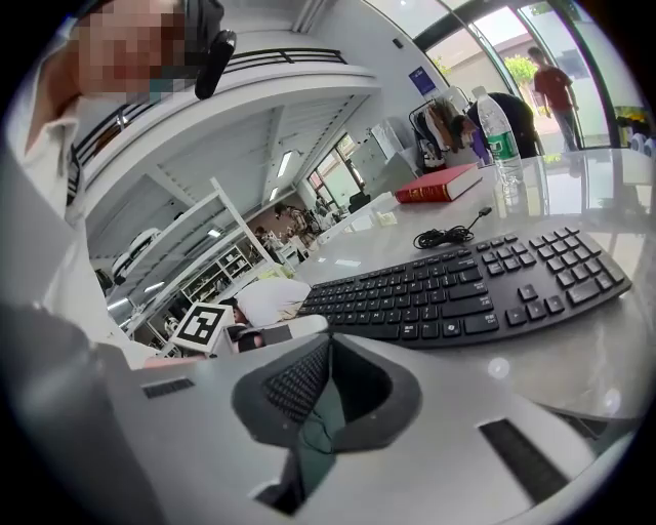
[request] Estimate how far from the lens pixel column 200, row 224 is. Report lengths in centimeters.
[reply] about 152.2 centimeters
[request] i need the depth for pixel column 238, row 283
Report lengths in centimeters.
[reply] about 139.9 centimeters
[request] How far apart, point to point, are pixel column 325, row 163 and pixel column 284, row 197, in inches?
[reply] about 72.8 inches
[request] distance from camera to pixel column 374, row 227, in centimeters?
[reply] about 52.3 centimeters
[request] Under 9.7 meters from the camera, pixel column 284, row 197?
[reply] yes
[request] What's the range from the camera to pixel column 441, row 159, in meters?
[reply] about 1.891 meters
